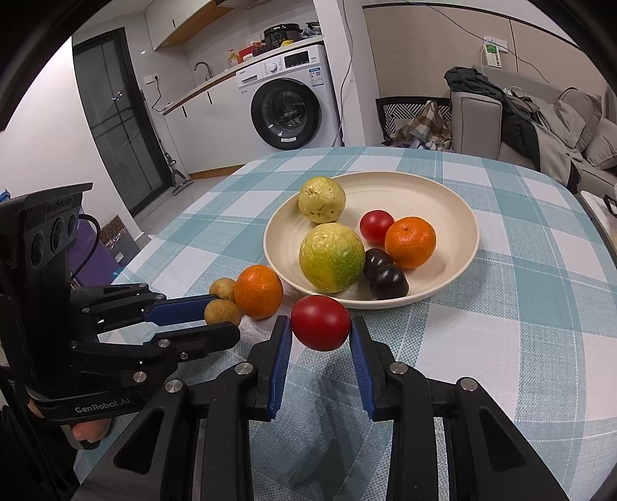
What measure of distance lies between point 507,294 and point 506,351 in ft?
0.167

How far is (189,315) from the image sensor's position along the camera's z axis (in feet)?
0.493

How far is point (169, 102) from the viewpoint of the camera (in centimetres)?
154.3

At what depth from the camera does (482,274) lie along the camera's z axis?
16.3cm

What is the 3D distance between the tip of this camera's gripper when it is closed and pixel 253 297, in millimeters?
57

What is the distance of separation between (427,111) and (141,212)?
8.312ft

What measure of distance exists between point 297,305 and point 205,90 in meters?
1.988

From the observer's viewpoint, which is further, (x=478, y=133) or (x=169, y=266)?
(x=478, y=133)

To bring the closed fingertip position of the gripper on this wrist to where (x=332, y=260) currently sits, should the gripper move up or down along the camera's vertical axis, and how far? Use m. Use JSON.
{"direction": "up", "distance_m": 0.040}

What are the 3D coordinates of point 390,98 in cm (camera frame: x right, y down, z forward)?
(49.7, -117.4, 128.3)

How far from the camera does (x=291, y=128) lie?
1.297m

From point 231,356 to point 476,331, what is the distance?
0.178 meters

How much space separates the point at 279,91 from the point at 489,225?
4.579 feet

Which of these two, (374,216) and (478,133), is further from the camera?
(478,133)

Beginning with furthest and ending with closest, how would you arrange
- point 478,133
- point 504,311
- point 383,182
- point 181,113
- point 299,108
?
point 181,113
point 299,108
point 478,133
point 383,182
point 504,311

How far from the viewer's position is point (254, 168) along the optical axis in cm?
47.1

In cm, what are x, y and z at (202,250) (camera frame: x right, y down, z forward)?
(-14.8, -2.0, 27.4)

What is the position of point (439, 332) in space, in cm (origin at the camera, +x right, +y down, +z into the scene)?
(8.1, 4.4, 14.0)

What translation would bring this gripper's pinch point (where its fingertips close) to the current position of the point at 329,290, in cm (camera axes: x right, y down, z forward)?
(0.6, -2.0, 2.9)

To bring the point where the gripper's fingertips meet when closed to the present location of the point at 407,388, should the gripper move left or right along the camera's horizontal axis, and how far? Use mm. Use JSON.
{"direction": "right", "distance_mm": 29}

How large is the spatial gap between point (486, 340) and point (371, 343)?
0.097 metres

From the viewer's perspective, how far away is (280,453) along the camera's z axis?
0.343ft

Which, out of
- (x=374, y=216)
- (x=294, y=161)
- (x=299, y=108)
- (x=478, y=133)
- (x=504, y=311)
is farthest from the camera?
(x=299, y=108)

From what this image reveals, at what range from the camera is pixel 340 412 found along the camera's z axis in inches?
4.67

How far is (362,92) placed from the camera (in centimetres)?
104.9

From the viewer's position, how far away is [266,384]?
0.074m

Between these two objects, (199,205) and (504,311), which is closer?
(504,311)
